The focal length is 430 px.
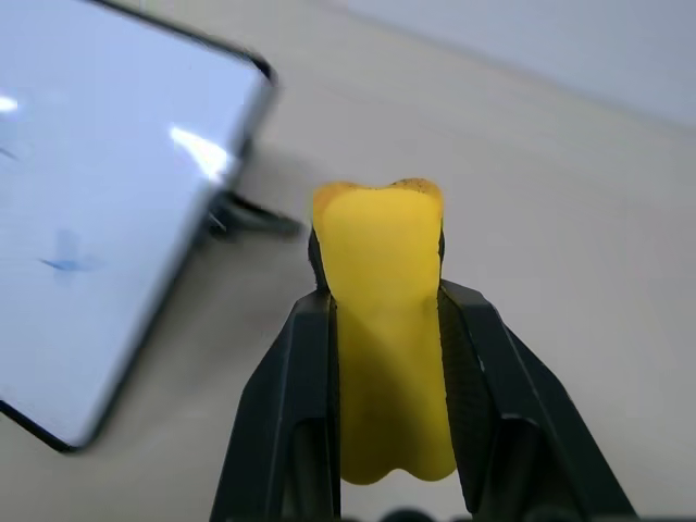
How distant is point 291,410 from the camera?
6.1 cm

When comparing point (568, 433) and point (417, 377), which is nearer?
point (568, 433)

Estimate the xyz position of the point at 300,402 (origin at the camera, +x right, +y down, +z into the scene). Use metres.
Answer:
(-0.006, 0.021, 0.062)

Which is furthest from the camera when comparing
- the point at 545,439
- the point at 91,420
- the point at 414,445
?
the point at 91,420

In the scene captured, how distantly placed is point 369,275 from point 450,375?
0.084 feet

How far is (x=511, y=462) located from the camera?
0.064 m

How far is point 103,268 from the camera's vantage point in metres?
0.183

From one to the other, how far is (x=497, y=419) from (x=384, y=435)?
0.033m

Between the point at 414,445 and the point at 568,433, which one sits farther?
the point at 414,445

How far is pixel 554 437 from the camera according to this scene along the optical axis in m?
0.059

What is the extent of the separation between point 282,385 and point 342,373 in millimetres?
26

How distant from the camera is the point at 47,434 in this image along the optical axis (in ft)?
0.596

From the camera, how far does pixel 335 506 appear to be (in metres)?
0.071

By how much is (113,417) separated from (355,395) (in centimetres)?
16.4

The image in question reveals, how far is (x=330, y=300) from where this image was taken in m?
0.088

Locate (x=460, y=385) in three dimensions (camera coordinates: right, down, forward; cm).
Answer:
(2.1, 2.2, 7.7)

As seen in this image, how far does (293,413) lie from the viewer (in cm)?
6.1

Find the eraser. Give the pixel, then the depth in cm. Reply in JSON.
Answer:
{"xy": [386, 337], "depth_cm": 8.8}
